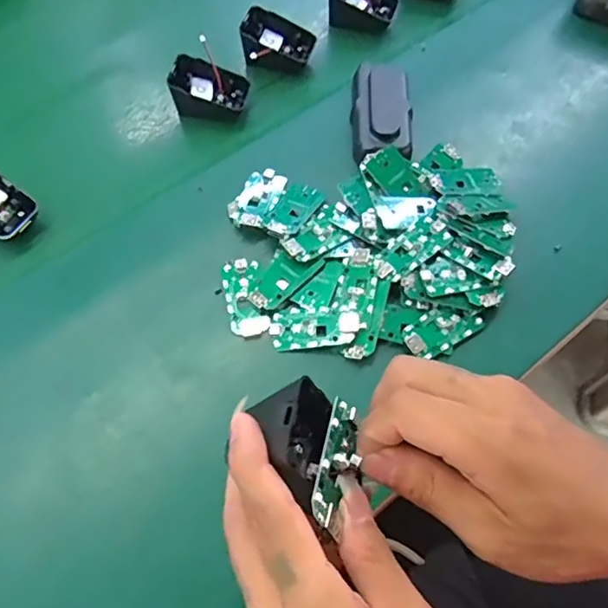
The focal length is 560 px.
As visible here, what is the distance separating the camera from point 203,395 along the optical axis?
40.2cm

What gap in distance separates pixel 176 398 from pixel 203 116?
10.76 inches

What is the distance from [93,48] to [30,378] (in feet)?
1.388

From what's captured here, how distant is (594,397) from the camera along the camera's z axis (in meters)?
1.119

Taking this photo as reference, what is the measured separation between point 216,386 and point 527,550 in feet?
0.789

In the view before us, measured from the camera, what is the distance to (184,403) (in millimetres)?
399

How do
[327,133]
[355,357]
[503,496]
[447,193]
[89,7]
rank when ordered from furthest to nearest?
[89,7]
[327,133]
[447,193]
[355,357]
[503,496]

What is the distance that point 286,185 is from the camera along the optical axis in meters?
0.473

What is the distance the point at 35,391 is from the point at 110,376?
0.193ft

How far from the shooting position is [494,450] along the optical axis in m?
0.212

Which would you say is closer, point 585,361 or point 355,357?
point 355,357

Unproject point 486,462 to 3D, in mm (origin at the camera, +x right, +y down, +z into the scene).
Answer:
(70, 61, 214)

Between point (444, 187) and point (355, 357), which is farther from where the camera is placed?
point (444, 187)

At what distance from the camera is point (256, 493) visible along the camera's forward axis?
8.33 inches

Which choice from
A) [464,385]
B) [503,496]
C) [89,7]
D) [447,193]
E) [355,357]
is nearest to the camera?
[503,496]

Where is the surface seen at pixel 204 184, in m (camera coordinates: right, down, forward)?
(-0.085, -0.103, 0.484)

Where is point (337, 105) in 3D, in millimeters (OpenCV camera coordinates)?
(32, -192, 545)

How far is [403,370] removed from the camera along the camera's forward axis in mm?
249

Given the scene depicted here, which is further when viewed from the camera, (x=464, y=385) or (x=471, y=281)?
(x=471, y=281)

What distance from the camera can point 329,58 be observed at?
570mm

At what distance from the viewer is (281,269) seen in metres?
0.435

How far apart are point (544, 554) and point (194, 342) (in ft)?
0.899

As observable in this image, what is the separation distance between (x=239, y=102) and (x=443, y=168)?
0.195 metres
